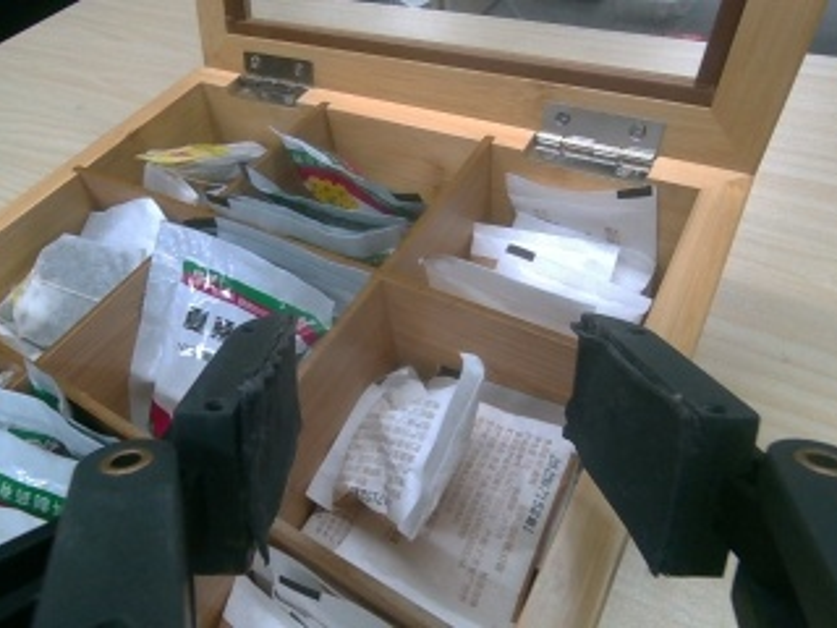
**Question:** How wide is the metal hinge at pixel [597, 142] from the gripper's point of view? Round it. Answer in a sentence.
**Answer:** A grasp on the metal hinge at pixel [597, 142] requires a jaw opening of about 2 cm.

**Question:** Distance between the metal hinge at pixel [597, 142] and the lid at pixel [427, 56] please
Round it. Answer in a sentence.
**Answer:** Measured point to point, the metal hinge at pixel [597, 142] and the lid at pixel [427, 56] are 7 cm apart.

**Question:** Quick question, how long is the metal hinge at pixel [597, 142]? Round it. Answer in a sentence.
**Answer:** The real-world length of the metal hinge at pixel [597, 142] comes to approximately 4 cm.

